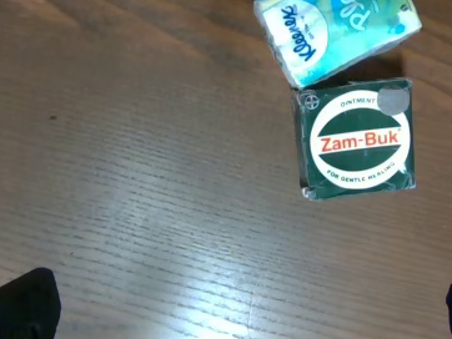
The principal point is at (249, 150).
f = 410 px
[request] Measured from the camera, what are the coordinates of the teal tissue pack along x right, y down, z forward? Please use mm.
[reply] 44, -67, 202
